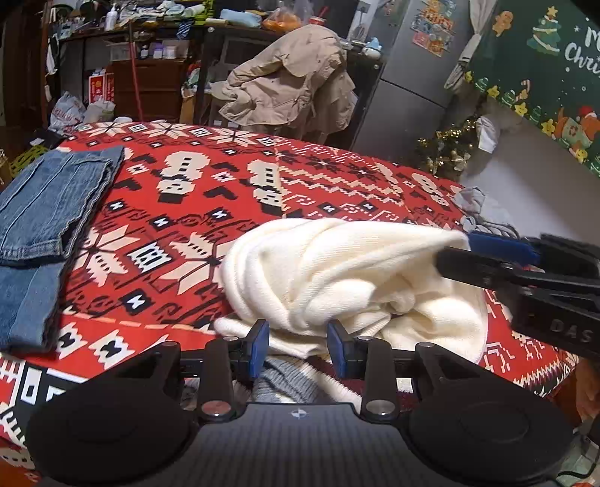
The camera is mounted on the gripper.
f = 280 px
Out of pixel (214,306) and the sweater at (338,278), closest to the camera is the sweater at (338,278).
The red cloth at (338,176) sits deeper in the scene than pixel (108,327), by 28.3 centimeters.
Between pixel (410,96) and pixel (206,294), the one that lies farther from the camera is pixel (410,96).
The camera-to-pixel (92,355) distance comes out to 16.1 centimeters.
